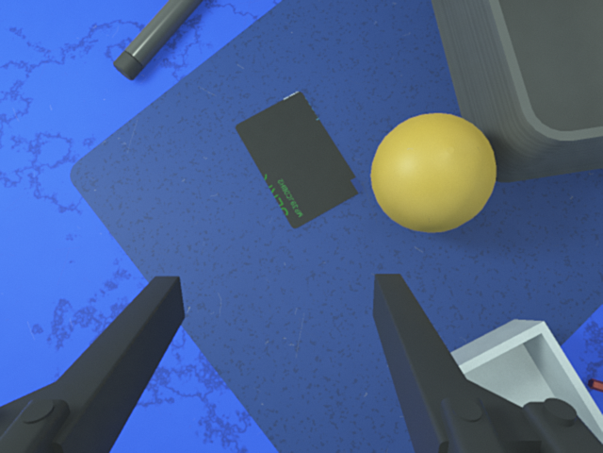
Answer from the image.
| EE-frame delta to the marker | 0.10 m to the left, then 0.10 m up, then 0.19 m forward |
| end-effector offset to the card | 0.00 m to the right, then 0.02 m up, then 0.15 m forward |
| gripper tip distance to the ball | 0.11 m |
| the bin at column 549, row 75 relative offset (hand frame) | 0.18 m to the right, then 0.07 m up, then 0.17 m forward |
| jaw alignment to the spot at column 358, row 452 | 0.04 m to the right, then 0.13 m down |
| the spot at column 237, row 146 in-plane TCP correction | 0.04 m to the left, then 0.03 m up |
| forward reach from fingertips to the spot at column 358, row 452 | 0.06 m |
